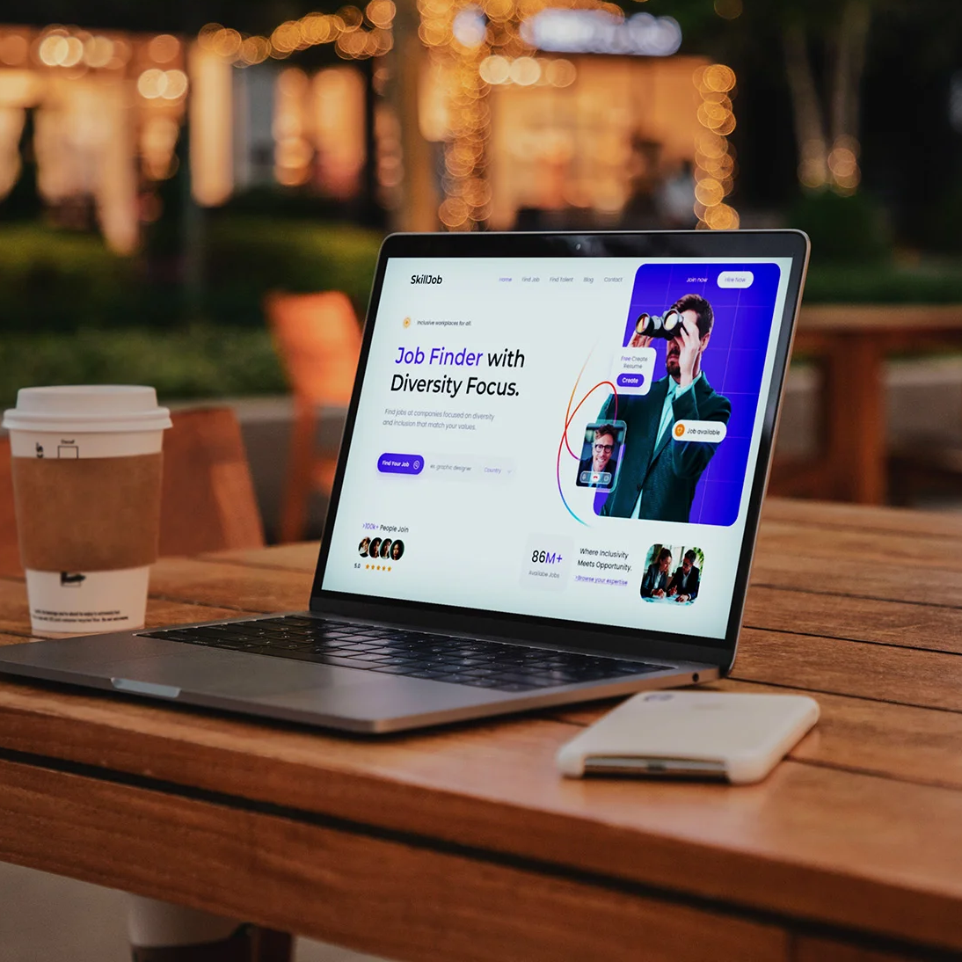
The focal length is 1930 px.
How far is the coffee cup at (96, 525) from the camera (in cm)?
157.9
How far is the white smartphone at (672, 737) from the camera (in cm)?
111.2
